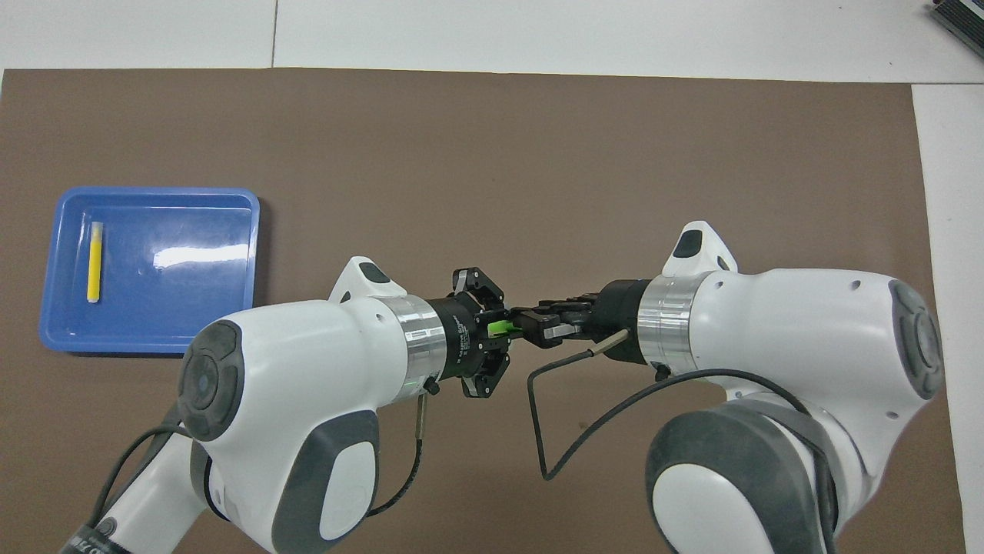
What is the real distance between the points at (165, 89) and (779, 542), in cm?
108.1
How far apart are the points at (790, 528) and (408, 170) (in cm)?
76.9
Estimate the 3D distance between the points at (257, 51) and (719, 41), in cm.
82.9
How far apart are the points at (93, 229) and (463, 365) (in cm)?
77.6
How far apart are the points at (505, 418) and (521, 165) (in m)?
0.43
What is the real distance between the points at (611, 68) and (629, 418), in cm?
60.6
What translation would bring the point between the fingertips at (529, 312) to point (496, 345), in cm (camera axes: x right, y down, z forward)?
-3.7, 3.0, -5.4
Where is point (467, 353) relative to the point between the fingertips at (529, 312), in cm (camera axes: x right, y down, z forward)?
-6.4, 2.8, -12.5
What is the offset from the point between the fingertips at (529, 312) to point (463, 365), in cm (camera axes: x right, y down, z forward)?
-6.8, 3.9, -12.0
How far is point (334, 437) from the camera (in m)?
0.34
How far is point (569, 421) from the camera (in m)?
0.85
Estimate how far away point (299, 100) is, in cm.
92.4
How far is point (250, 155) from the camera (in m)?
0.90
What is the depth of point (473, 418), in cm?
85.1
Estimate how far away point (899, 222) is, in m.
0.90
